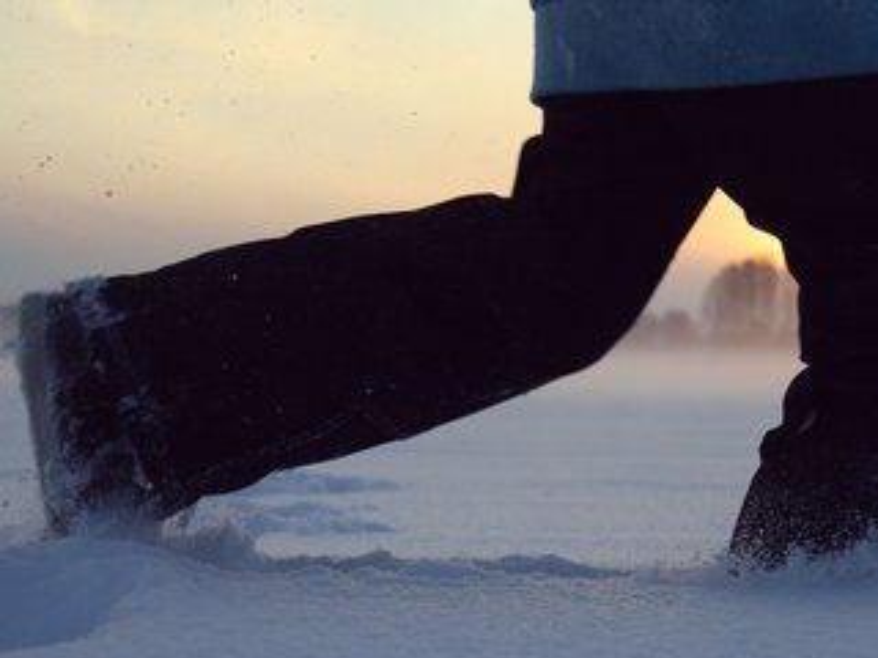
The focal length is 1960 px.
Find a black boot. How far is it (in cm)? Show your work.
Pixel: (86, 418)
Opposite edges: (50, 294), (122, 527)
Span in the image = sqrt((122 - 50)^2 + (527 - 294)^2) = 244 px
True span: about 24.3 cm
Depth = focal length * true span / span in the image = 1960 * 24.3 / 244 = 195.2 cm
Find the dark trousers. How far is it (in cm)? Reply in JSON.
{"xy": [580, 281], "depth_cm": 210.0}
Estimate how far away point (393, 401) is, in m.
2.03
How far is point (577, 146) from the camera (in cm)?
217.3
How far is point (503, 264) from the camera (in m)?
2.06
